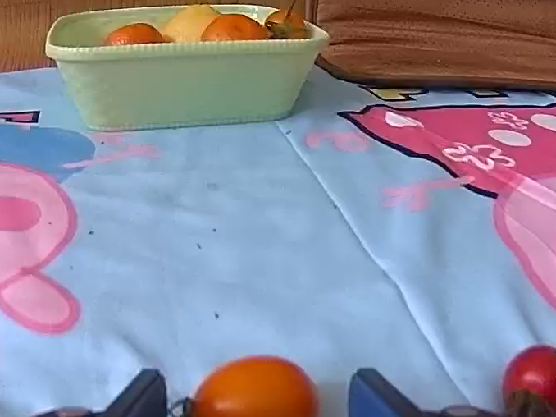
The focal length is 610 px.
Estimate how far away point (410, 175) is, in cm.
31.0
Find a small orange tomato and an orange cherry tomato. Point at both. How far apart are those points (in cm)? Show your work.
Small orange tomato: pixel (231, 26), depth ≈ 34.2 cm
Orange cherry tomato: pixel (253, 408), depth ≈ 14.8 cm
Offset across the image ≈ 16.7 cm
Depth offset = 34.2 - 14.8 = 19.4 cm
Distance = sqrt(offset across the image^2 + depth offset^2) = sqrt(16.7^2 + 19.4^2) = 25.6 cm
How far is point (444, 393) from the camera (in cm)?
18.7
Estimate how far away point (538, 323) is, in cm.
21.6
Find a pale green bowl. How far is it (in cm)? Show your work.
Location: (149, 85)
Edges: (61, 73), (316, 56)
Span in the image = sqrt((316 - 61)^2 + (73 - 56)^2) = 256 px
Physical span ≈ 15.0 cm
Distance from the camera = focal length * physical span / span in the image = 610 * 15.0 / 256 = 35.7 cm
